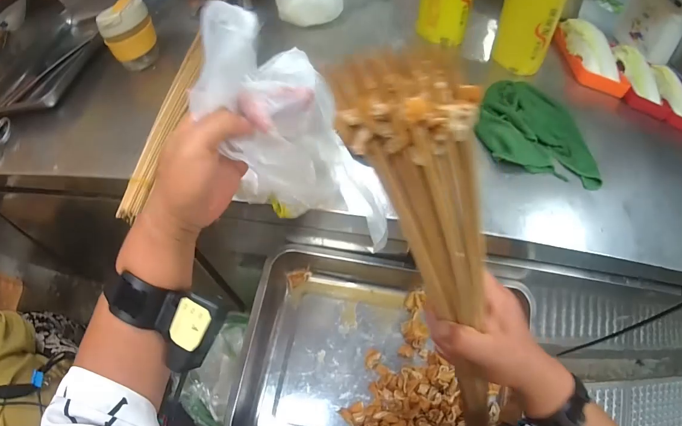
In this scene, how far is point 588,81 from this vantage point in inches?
20.49

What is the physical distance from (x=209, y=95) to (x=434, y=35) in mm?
453

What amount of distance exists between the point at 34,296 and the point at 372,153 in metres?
1.561

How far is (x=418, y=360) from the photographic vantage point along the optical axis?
1.534 feet

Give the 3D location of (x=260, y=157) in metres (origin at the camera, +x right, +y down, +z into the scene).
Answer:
(-0.059, -0.042, 0.271)

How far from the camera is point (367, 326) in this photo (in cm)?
49.8

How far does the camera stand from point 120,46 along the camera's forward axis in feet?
1.544

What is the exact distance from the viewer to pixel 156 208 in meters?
0.242

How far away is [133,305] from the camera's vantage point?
23.5 cm

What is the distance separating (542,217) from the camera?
0.404m

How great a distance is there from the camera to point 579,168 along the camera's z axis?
1.421 ft

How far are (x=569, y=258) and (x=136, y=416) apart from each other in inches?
19.98

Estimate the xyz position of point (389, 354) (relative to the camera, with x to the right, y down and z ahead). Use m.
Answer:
(0.069, 0.189, 0.473)

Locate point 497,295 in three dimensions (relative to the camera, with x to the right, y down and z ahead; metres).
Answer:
(0.127, 0.063, 0.274)

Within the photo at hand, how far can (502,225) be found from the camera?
39.7 centimetres

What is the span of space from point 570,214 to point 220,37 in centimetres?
42.8
